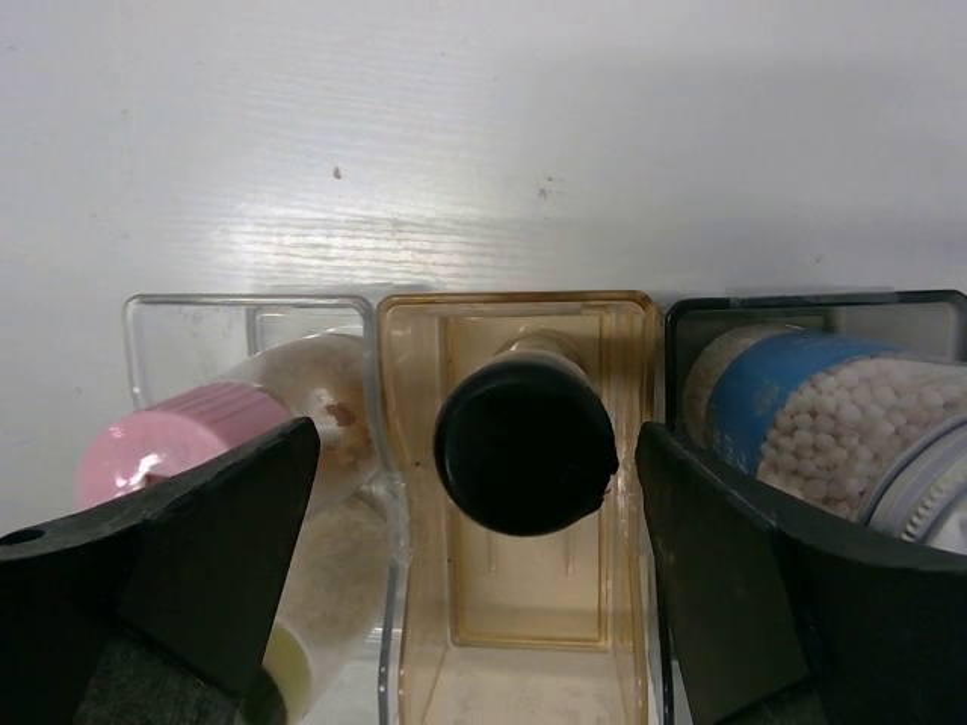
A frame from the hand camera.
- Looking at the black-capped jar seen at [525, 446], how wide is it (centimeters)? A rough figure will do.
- 4 centimeters.
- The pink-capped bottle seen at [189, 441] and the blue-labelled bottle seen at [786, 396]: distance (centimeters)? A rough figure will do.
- 14 centimeters.
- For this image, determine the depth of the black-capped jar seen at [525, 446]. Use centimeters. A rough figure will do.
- 13 centimeters.
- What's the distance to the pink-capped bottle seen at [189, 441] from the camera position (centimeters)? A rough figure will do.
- 13 centimeters.
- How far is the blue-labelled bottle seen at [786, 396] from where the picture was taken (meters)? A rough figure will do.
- 0.14 meters.
